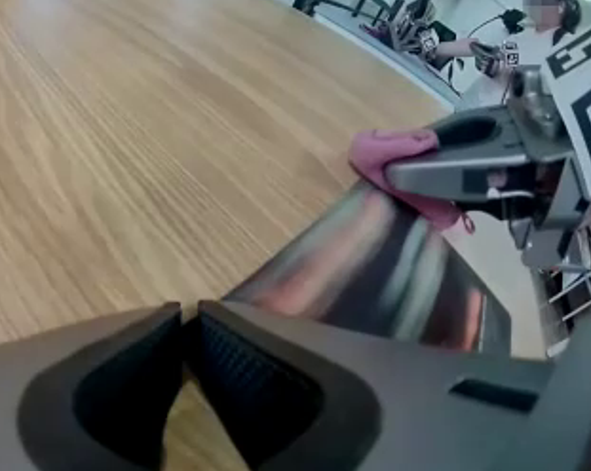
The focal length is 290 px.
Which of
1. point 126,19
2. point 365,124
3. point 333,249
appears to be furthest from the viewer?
point 365,124

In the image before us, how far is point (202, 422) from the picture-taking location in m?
0.098

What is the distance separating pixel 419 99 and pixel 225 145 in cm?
65.3

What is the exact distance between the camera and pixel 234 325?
0.313 ft

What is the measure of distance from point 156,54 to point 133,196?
0.181 metres

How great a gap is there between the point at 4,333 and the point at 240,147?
175 millimetres

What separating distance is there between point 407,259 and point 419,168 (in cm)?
6.5

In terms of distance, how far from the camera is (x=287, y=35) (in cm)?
48.2

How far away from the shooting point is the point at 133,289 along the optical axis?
0.106 meters

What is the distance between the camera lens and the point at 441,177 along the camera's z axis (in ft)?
0.694

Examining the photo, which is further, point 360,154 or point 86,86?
point 360,154

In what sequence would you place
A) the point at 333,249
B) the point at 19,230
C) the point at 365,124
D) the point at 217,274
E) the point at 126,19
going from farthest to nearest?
the point at 365,124 → the point at 126,19 → the point at 333,249 → the point at 217,274 → the point at 19,230

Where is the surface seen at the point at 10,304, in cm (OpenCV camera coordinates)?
(-9.7, 3.3, 7.2)

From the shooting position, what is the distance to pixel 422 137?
0.211 meters

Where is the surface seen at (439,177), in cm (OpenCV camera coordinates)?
(10.6, -3.7, 21.3)

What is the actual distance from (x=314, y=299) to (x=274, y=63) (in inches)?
12.46

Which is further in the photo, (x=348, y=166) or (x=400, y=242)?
(x=348, y=166)

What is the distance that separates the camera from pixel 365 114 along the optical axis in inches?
14.93

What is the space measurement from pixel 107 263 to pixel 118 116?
0.104m

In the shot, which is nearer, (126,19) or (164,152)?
(164,152)

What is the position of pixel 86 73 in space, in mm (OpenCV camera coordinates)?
(-148, -118, 148)

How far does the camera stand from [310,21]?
738 mm

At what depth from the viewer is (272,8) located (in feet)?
2.063
